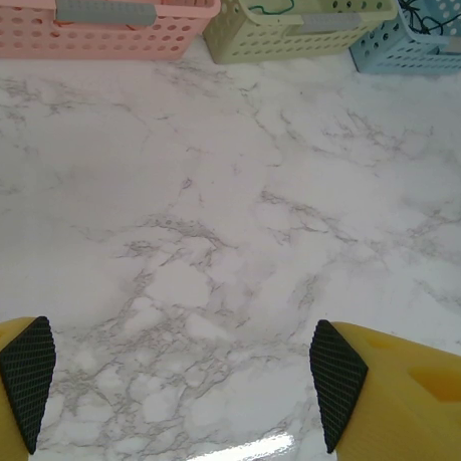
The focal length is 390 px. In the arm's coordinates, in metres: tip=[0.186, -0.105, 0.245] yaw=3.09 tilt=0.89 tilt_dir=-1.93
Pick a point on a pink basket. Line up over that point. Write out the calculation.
Pink basket: pixel (86, 29)
Going straight down, the gripper lands at: (79, 344)
Offset right in the picture ≈ -0.024 m
Offset up in the picture ≈ 0.251 m
Picture right, in the arm's axes = (cos(yaw), sin(yaw)) = (cos(3.09), sin(3.09)) = (-0.999, 0.052)
Picture up, in the arm's axes = (-sin(yaw), cos(yaw)) = (-0.052, -0.999)
Move = offset right × picture right + offset up × picture up = -0.024 × (-0.999, 0.052) + 0.251 × (-0.052, -0.999) = (0.011, -0.252) m
Goal = tip + move = (0.186, -0.105) + (0.011, -0.252) = (0.197, -0.357) m
Length of the move = √(0.011² + (-0.252)²) = 0.252 m
Lined up before moving (within 0.02 m)? 0.252 ≥ 0.02, so no
